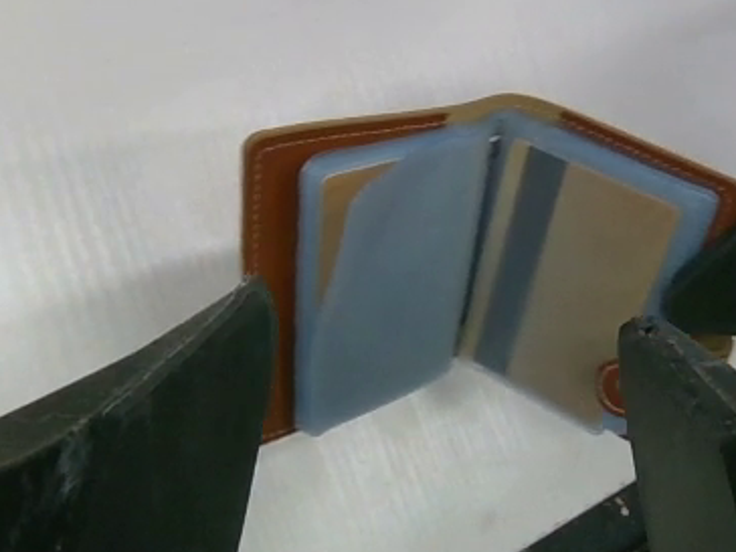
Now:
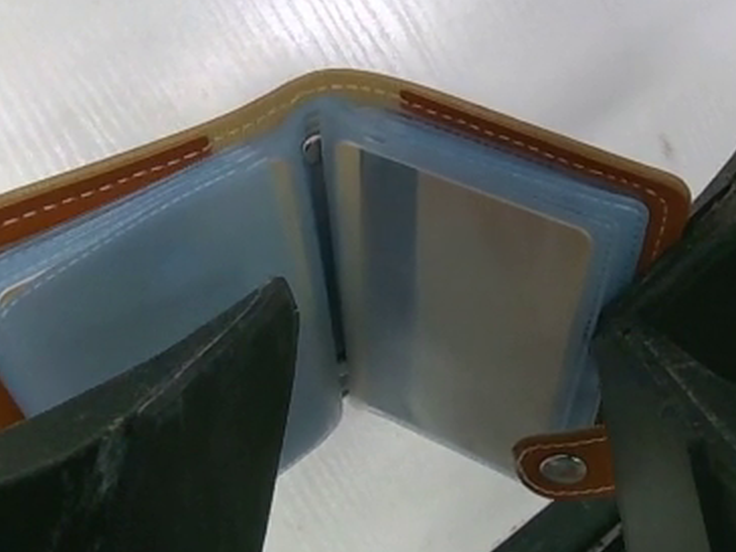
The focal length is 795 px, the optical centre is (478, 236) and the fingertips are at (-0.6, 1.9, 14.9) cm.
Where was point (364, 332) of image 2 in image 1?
[490, 294]
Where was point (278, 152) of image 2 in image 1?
[478, 138]
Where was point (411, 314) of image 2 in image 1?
[533, 275]
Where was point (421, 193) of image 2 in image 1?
[566, 178]
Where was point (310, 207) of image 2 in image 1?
[482, 186]
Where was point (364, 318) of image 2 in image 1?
[494, 281]
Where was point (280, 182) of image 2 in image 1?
[474, 160]
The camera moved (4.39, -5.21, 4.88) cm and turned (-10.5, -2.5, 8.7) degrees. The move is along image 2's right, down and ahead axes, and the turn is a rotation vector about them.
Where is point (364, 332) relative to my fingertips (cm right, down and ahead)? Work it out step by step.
In image 1: (490, 294)
Lens distortion: small
Corrected for the turn = (490, 294) rotated by (10.5, 2.5, -8.7) degrees = (522, 143)
Disparity in y = 143 - 332 = -189 px
Pixels from centre = 143 - 236 = -93 px
Depth = (focal length * move down - pixels from centre * move ahead) / disparity = (795 * (-5.21) - (-93) * 4.88) / (-189) = (-4141.95 - (-453.84)) / (-189) = -3688.11 / (-189) = 19.5 cm
Right of the camera = (x - centre x) * depth / focal length = (364 - 478) * 19.5 / 795 = -2.8 cm
Down from the camera = (y - centre y) * depth / focal length = (332 - 236) * 19.5 / 795 = 2.4 cm
From the fingertips = (right, down, depth) - fingertips = (-2.8, 2.4, 19.5) - (-0.6, 1.9, 14.9) = (-2.2, 0.5, 4.6) cm
Between the fingers? no
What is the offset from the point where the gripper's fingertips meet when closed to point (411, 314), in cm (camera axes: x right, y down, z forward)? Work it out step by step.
In image 1: (533, 275)
Lens distortion: small
Corrected for the turn = (533, 275) rotated by (10.5, 2.5, -8.7) degrees = (563, 117)
Disparity in y = 117 - 314 = -197 px
Pixels from centre = 117 - 236 = -119 px
Depth = (focal length * move down - pixels from centre * move ahead) / disparity = (795 * (-5.21) - (-119) * 4.88) / (-197) = (-4141.95 - (-580.72)) / (-197) = -3561.23 / (-197) = 18.1 cm
Right of the camera = (x - centre x) * depth / focal length = (411 - 478) * 18.1 / 795 = -1.5 cm
Down from the camera = (y - centre y) * depth / focal length = (314 - 236) * 18.1 / 795 = 1.8 cm
From the fingertips = (right, down, depth) - fingertips = (-1.5, 1.8, 18.1) - (-0.6, 1.9, 14.9) = (-0.9, -0.1, 3.2) cm
Between the fingers? no
